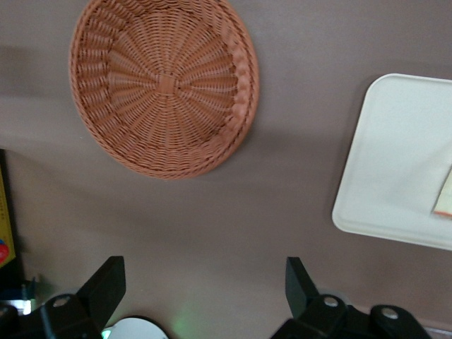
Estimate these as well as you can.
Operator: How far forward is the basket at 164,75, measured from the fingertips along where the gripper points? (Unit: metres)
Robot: 0.305 m
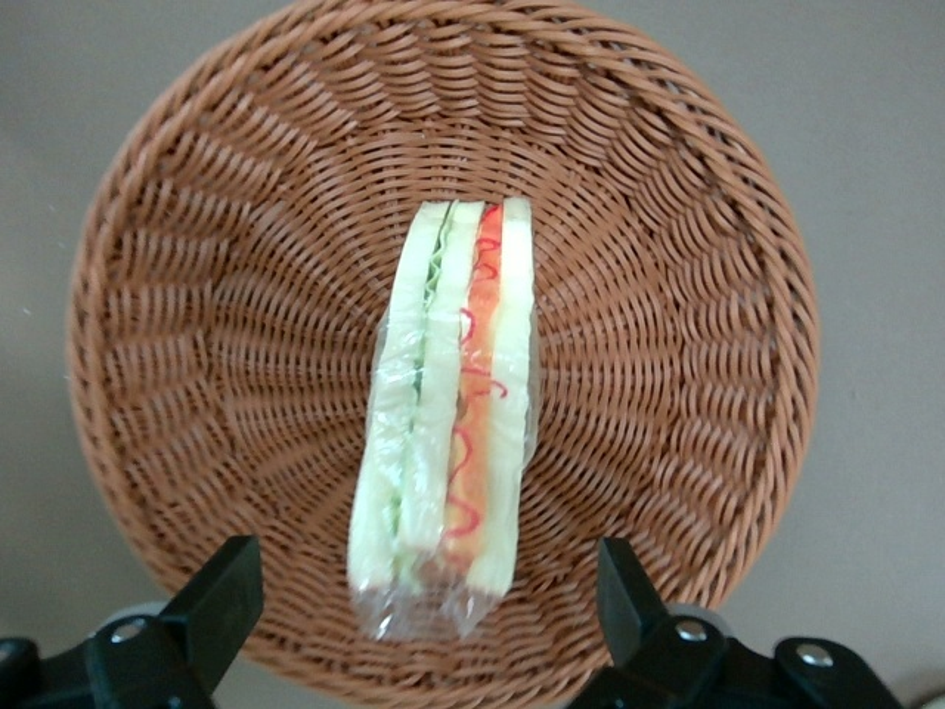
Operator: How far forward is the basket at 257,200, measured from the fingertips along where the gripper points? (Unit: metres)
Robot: 0.110 m
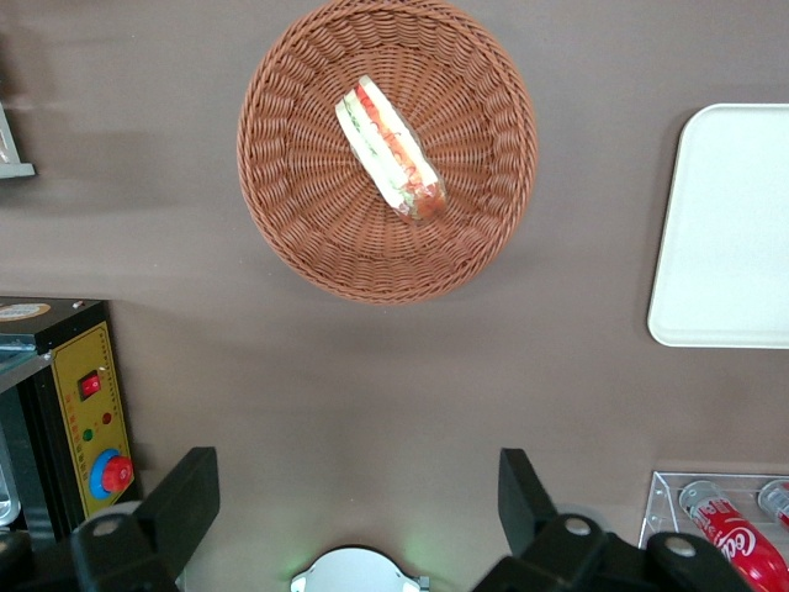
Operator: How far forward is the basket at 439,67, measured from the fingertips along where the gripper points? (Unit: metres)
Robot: 0.358 m
